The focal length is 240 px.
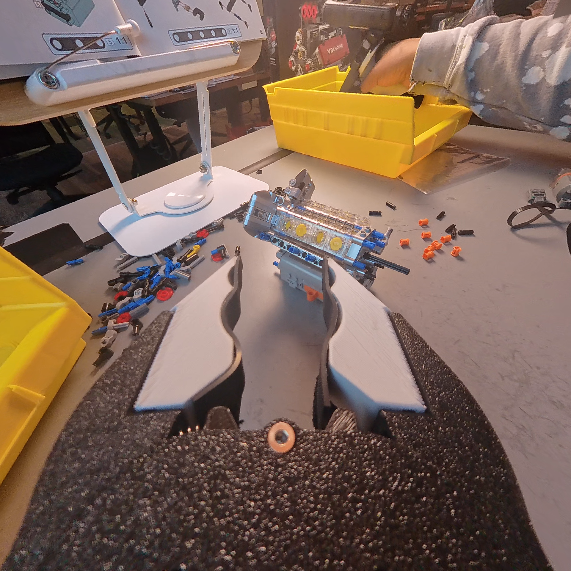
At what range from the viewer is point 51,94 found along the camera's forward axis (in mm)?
184

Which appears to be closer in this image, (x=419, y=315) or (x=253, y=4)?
(x=419, y=315)

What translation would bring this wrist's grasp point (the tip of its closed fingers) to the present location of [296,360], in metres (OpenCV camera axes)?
(0.009, 0.073, 0.036)

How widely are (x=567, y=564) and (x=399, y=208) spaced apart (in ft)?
1.022

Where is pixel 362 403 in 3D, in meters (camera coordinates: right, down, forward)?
(0.021, 0.032, 0.065)

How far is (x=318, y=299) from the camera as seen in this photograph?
22.1cm

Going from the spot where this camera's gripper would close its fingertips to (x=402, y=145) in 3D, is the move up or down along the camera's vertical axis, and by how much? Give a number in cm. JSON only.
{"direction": "up", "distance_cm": 17.4}

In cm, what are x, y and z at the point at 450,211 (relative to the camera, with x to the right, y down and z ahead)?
(20.9, -9.4, 30.4)

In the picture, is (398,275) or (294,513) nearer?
(294,513)

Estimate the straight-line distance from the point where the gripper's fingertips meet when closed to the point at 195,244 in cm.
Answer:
18.4

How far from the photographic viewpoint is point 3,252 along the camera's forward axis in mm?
150

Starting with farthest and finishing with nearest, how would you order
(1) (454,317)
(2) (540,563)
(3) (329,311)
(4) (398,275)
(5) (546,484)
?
(4) (398,275) → (1) (454,317) → (5) (546,484) → (3) (329,311) → (2) (540,563)

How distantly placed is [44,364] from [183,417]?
0.168 m

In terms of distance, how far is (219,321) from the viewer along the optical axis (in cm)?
8.9

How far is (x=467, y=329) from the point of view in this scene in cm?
19.4

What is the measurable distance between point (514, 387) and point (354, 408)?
171 millimetres

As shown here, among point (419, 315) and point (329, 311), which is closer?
point (329, 311)

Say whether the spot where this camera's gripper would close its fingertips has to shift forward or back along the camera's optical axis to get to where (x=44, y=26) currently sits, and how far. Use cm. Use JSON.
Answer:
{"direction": "forward", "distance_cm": 1.9}

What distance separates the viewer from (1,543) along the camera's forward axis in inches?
5.16

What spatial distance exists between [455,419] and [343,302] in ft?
0.167

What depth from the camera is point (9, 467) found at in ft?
0.472

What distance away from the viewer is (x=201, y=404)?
0.208ft

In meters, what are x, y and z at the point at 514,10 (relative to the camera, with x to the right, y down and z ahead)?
(0.743, -0.892, 0.778)

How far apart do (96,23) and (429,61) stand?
1.326 ft

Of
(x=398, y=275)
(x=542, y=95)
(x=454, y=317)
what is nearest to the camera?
(x=454, y=317)

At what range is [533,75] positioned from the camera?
0.298m

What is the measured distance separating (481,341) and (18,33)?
39.8 cm
